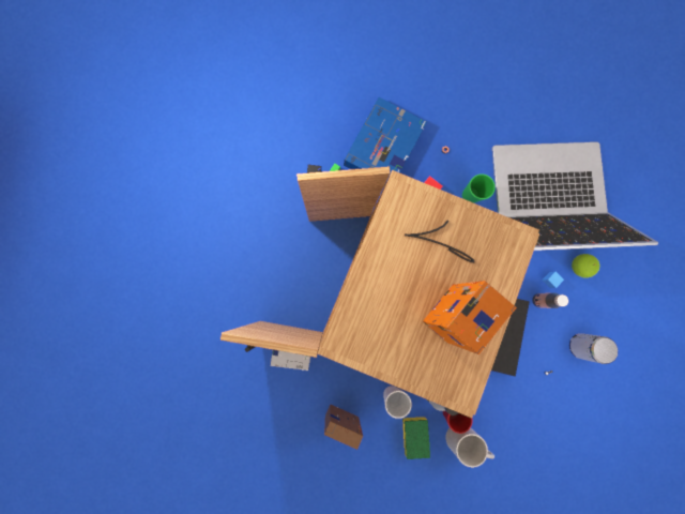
the box at (470, 315)–the cup at (396, 402) distance (centimeters)	63.1
pixel (400, 151)–the mug at (468, 448) distance (centimeters)	88.0
pixel (333, 84)–pixel (502, 236) distance (centimeters)	76.5
pixel (370, 250)–pixel (409, 120) distance (centimeters)	58.6
pixel (243, 268)–pixel (487, 327) distance (centimeters)	77.7
closer: the cup at (396, 402) or the box at (470, 315)	box
viewer distance to pixel (409, 120) (centimeters)	118.8
